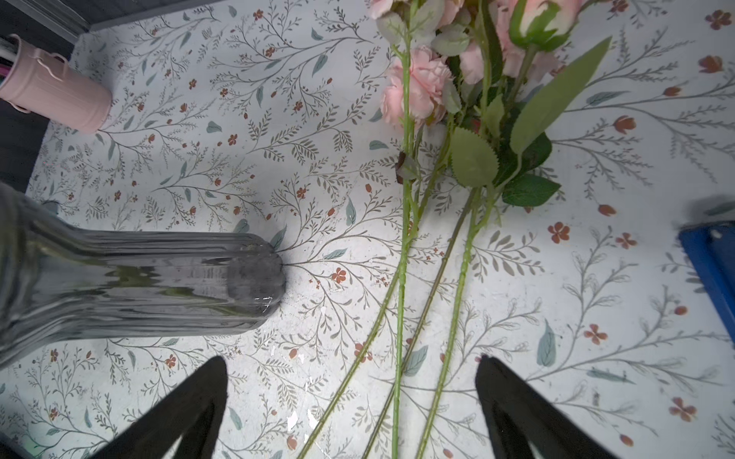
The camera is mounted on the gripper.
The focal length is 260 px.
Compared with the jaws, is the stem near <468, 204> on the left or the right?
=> right
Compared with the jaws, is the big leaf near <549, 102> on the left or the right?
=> right
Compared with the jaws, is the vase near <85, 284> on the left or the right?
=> left
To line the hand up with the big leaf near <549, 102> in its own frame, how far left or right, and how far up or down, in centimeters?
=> 11.9 right, then 8.0 up
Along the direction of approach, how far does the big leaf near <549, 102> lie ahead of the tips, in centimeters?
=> 11.4
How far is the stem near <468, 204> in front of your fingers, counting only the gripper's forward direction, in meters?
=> 0.174
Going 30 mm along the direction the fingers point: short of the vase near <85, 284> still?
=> Yes
